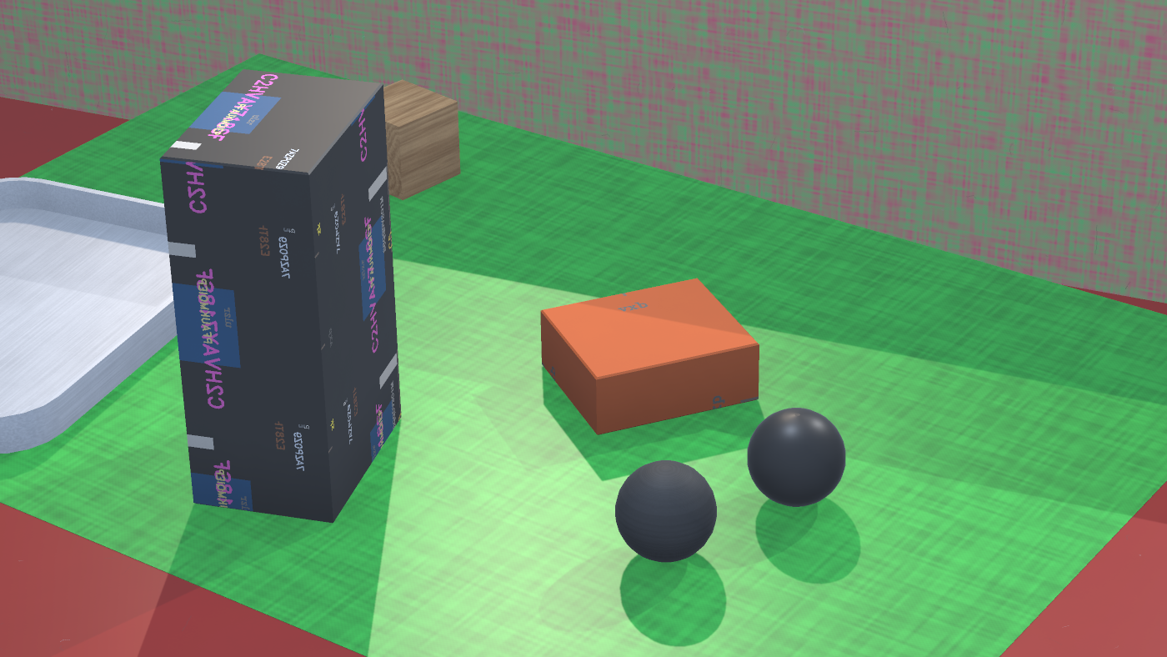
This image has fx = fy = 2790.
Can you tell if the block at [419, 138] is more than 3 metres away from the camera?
No.

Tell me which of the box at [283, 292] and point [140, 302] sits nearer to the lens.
The box at [283, 292].

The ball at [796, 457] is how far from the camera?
1.19 metres.

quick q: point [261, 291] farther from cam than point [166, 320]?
No.

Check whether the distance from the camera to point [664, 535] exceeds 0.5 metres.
Yes.

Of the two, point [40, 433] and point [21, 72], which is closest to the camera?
Point [40, 433].

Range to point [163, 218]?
1.44 metres.

